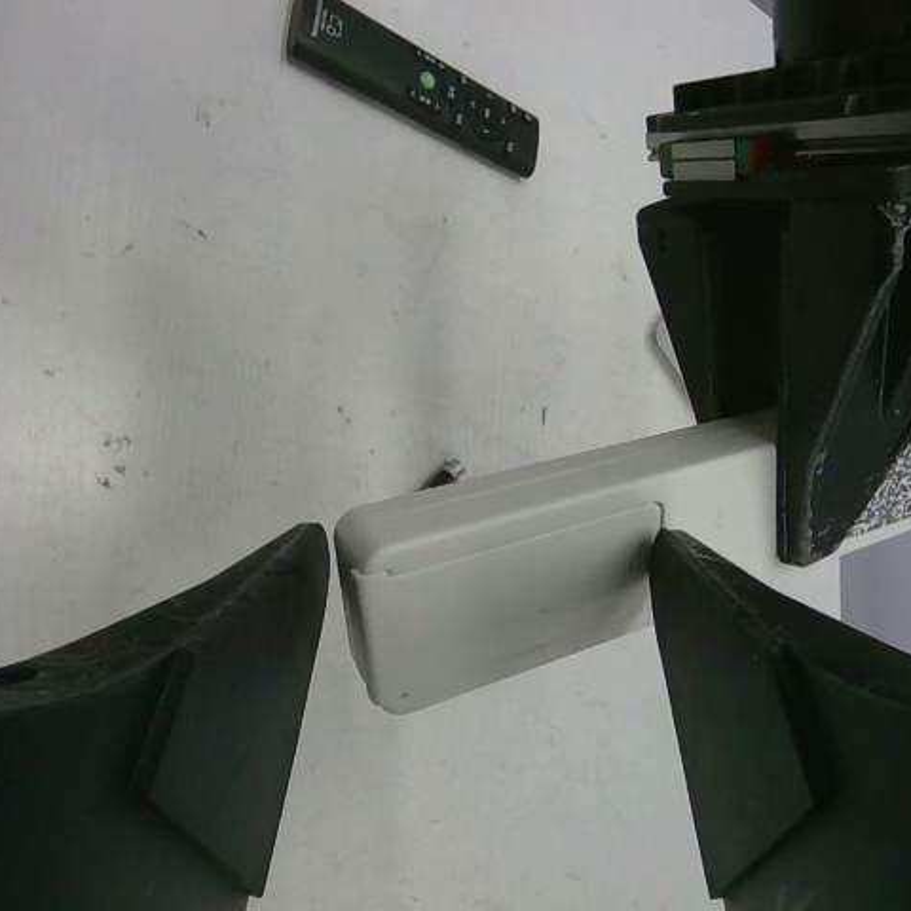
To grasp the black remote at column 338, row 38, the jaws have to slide left.
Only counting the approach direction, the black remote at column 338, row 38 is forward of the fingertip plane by 12 inches.
